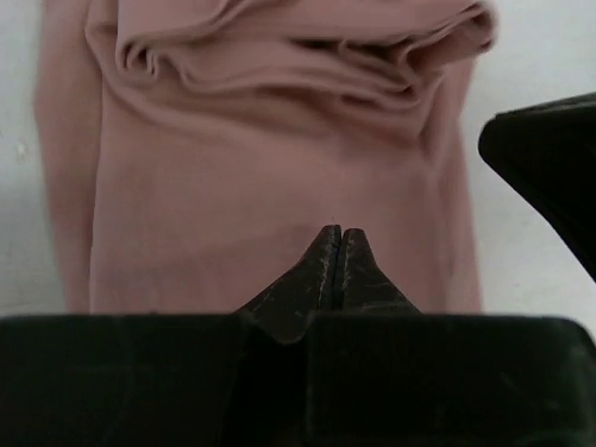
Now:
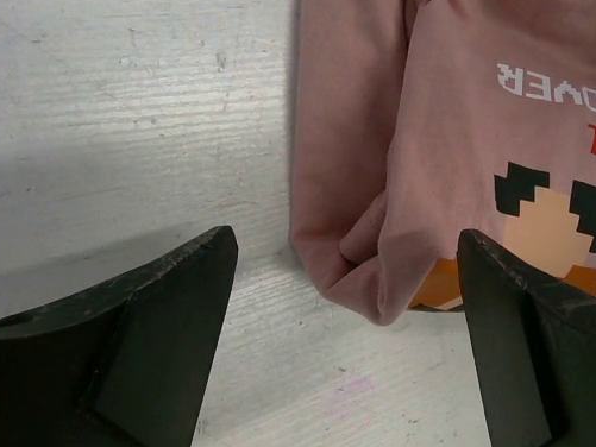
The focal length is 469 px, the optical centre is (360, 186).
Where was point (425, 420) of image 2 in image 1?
out of view
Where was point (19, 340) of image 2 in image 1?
on the gripper
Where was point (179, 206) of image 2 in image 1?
out of view
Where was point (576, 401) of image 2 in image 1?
on the gripper
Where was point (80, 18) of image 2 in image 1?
out of view
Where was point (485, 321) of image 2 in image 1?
on the gripper
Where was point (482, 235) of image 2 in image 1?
on the gripper
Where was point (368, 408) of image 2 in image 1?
out of view
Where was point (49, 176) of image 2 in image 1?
out of view
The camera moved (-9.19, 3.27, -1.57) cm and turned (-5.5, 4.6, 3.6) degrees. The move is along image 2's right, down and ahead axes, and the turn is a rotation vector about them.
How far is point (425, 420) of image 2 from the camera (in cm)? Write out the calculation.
Match in image 1: out of view, so can't triangulate
Depth ≈ 25.1 cm
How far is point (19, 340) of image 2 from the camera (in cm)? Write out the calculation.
Match in image 1: it moves with the camera, so can't triangulate
Depth ≈ 5.8 cm
